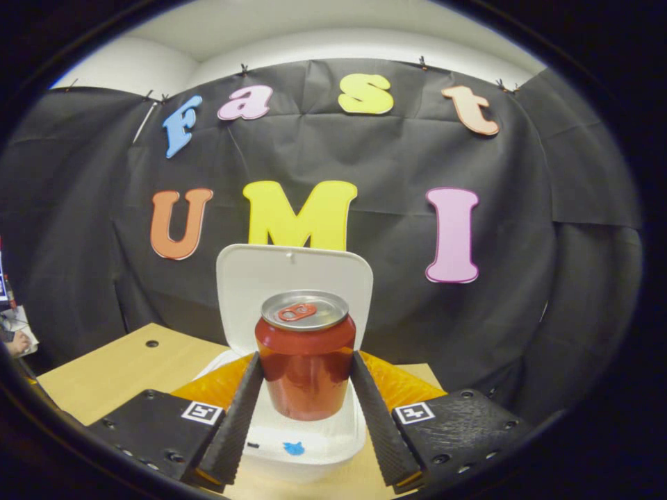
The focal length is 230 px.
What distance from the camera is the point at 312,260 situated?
0.254m

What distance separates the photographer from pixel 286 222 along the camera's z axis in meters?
0.655

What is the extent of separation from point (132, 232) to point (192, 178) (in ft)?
1.358

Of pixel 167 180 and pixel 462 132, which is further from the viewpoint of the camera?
pixel 167 180

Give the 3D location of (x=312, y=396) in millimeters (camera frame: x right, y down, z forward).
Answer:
(-10, 99, 106)

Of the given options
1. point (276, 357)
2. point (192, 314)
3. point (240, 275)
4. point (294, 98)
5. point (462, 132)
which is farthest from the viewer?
point (192, 314)

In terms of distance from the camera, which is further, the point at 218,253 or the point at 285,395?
the point at 218,253

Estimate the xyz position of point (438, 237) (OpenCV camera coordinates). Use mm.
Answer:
(299, -43, 584)

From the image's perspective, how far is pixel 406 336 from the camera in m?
0.634

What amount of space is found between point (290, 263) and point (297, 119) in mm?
652

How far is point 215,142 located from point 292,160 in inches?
13.33

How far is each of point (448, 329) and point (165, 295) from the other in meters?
1.056

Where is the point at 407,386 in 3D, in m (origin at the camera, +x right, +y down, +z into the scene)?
(0.040, 0.077, 0.088)

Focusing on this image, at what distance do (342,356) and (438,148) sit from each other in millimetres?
709

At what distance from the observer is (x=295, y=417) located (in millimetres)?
112

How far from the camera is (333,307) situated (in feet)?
0.406

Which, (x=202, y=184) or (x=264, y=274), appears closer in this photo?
(x=264, y=274)

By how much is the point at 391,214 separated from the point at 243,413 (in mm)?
615

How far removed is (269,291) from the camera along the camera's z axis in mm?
263

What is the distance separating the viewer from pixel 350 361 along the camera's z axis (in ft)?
0.406

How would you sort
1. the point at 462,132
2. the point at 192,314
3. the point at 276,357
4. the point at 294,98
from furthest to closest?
the point at 192,314 > the point at 294,98 > the point at 462,132 > the point at 276,357

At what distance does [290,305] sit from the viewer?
0.406 ft

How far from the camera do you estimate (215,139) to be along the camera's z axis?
0.655 metres
